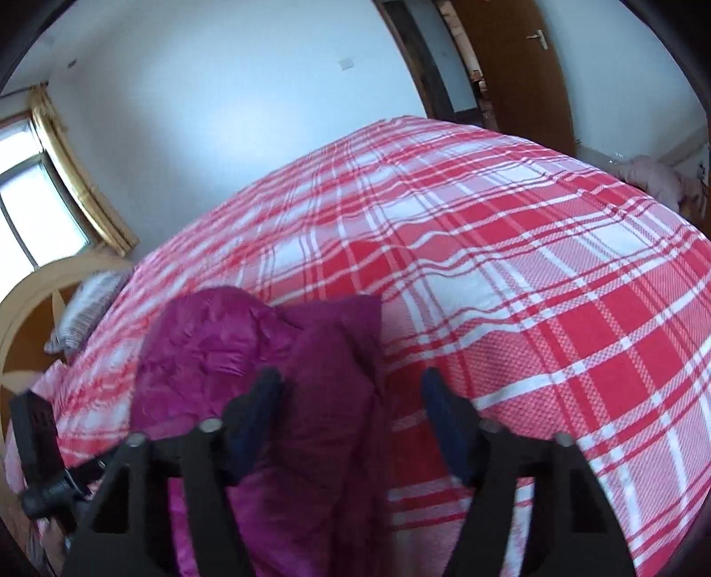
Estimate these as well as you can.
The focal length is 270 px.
the plaid cover at (x=533, y=289) depth value: 15.0 centimetres
lens-to-spot at pixel (x=392, y=352) distance: 17.3 centimetres
the spot at pixel (x=221, y=149) to the spot at pixel (x=145, y=332) dist: 184.1 centimetres
